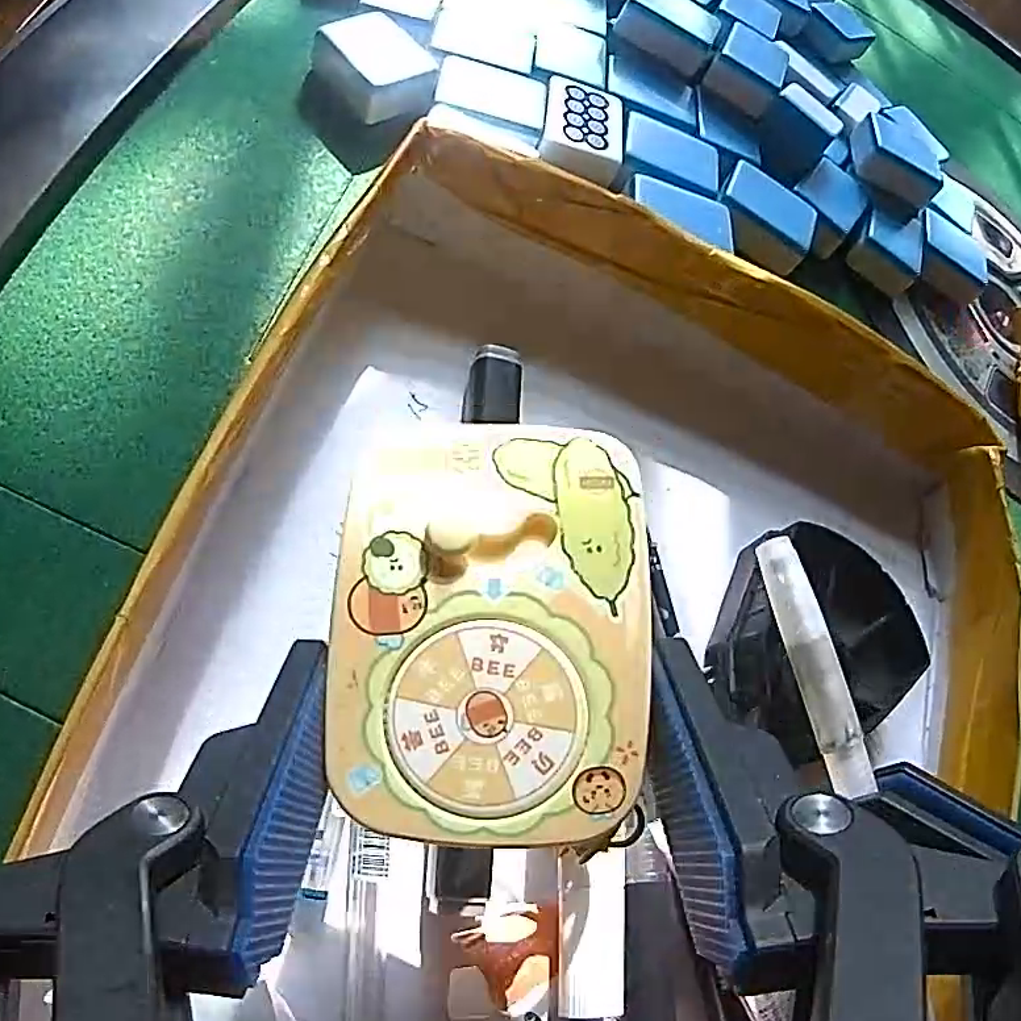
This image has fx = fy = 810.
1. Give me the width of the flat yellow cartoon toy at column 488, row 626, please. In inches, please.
1.8
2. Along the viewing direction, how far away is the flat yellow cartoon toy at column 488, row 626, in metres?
0.110
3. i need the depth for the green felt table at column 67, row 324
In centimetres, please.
20.7
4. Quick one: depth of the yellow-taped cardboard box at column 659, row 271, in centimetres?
23.3
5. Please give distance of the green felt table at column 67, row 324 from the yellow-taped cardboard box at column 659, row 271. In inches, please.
6.8
